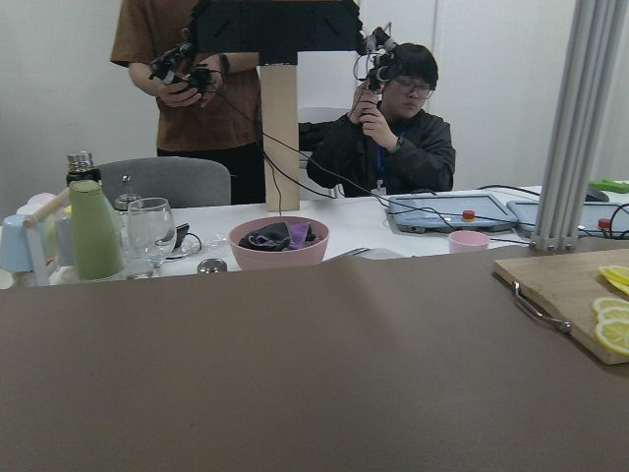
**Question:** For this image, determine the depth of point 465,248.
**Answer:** 0.847 m

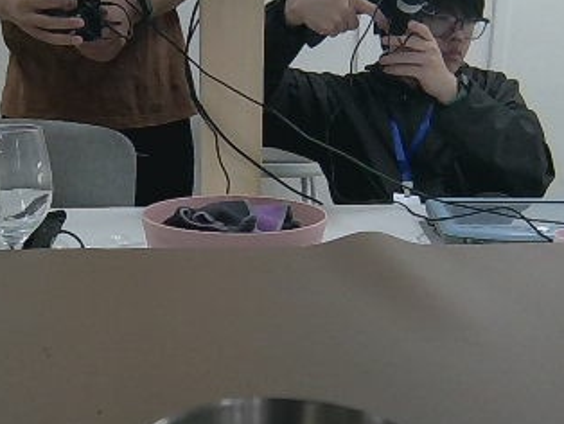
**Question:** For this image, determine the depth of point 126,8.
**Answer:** 1.476 m

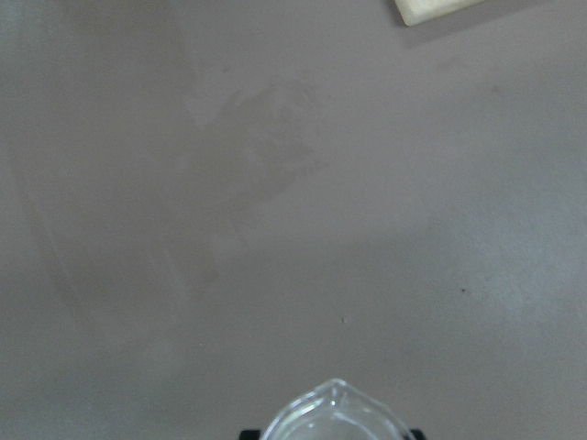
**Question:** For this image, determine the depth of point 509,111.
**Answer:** 0.351 m

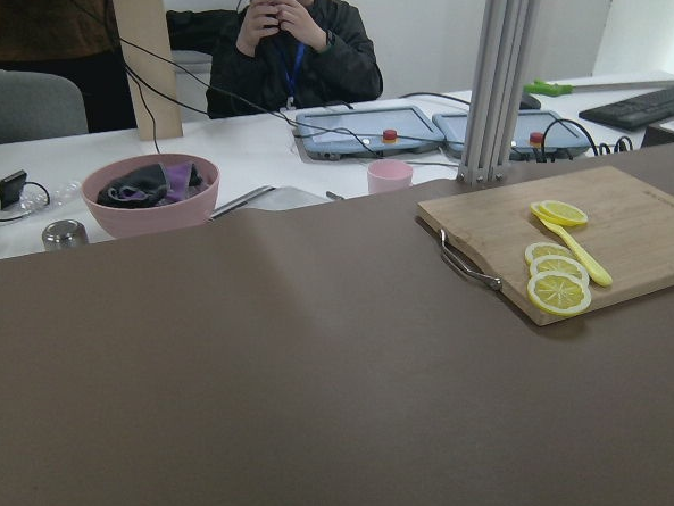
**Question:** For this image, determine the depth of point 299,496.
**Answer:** 0.357 m

